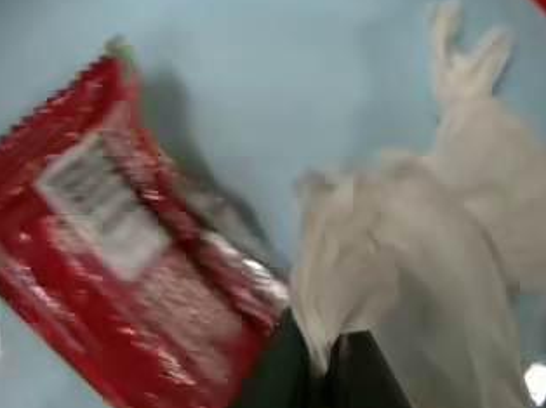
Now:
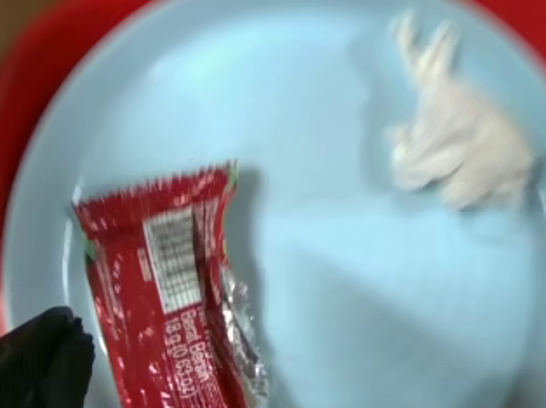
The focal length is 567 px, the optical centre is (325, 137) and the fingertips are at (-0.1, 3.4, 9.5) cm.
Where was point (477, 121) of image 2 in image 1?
[522, 171]
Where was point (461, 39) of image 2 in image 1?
[512, 56]
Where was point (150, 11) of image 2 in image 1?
out of view
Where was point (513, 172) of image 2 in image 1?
out of view
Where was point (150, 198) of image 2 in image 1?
[28, 147]
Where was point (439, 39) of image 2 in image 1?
[487, 45]
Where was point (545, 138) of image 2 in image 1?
out of view
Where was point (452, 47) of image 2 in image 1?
[500, 63]
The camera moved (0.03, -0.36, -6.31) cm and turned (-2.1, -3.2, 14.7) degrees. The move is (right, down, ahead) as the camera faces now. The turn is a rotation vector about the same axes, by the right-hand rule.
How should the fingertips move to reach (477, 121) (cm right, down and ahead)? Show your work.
Match in image 1: (522, 171)
Lens distortion: small
Without the rotation = (522, 171) rotated by (2.1, 3.2, -14.7) degrees = (557, 95)
Disparity in x = 557 - 477 = 80 px
Pixels from centre = 557 - 325 = 232 px
Depth = (focal length · move right - pixels from centre · move ahead) / disparity = (567 · 0.03 - 232 · (-6.31)) / 80 = (17.01 - (-1463.92)) / 80 = 1480.93 / 80 = 18.5 cm
Right of the camera = (x - centre x) · depth / focal length = (477 - 325) · 18.5 / 567 = 5.0 cm
Down from the camera = (y - centre y) · depth / focal length = (121 - 137) · 18.5 / 567 = -0.5 cm
Offset = (right, down, depth) - fingertips = (5.0, -0.5, 18.5) - (-0.1, 3.4, 9.5) = (5.1, -3.9, 9.0) cm
Is that point where the fingertips would close? no
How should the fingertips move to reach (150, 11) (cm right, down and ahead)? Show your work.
Match in image 1: out of view, so can't triangulate
Estimated depth ≈ 18.2 cm
Right of the camera = (x - centre x) · depth / focal length = (150 - 325) · 18.2 / 567 = -5.6 cm
Down from the camera = (y - centre y) · depth / focal length = (11 - 137) · 18.2 / 567 = -4.0 cm
Offset = (right, down, depth) - fingertips = (-5.6, -4.0, 18.2) - (-0.1, 3.4, 9.5) = (-5.5, -7.4, 8.7) cm
Is that point where the fingertips would close? no
